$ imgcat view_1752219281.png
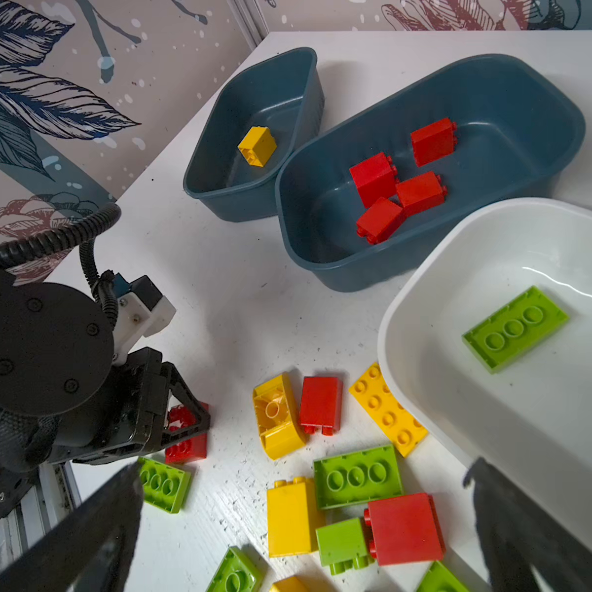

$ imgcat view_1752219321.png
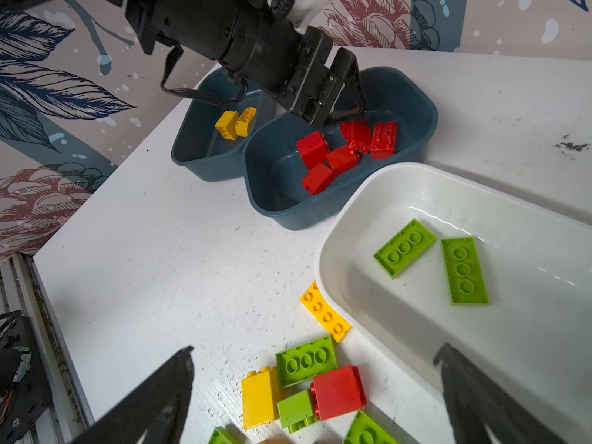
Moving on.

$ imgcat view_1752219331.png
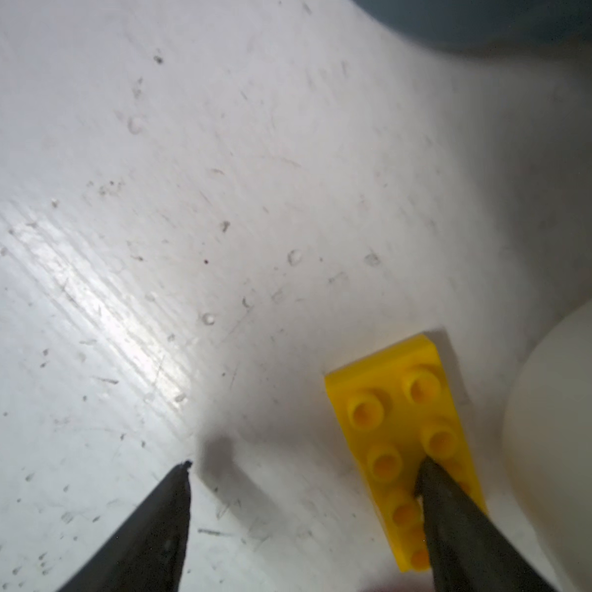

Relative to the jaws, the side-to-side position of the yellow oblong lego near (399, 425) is 0.026 metres right.
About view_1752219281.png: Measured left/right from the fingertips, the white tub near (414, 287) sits 0.078 metres right.
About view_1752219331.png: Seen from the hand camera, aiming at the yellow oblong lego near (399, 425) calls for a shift up.
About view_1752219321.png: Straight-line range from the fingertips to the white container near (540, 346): 0.230 metres.
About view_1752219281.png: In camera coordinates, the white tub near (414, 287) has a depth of 0.236 metres.
